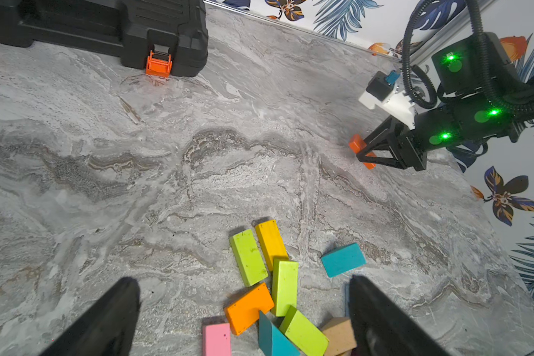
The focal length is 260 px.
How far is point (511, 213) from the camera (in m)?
0.629
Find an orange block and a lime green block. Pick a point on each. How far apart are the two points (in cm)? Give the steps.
Orange block: pixel (241, 313), depth ≈ 30.7 cm
Lime green block: pixel (298, 328), depth ≈ 31.6 cm
Offset across the image ≈ 7.3 cm
Depth offset = 31.6 - 30.7 = 0.9 cm
Straight-line distance = √(offset across the image² + depth offset²) = √(7.3² + 0.9²) = 7.4 cm
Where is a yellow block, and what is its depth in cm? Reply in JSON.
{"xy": [267, 230], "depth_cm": 36.9}
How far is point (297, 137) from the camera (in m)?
0.496
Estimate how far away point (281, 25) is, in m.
0.669
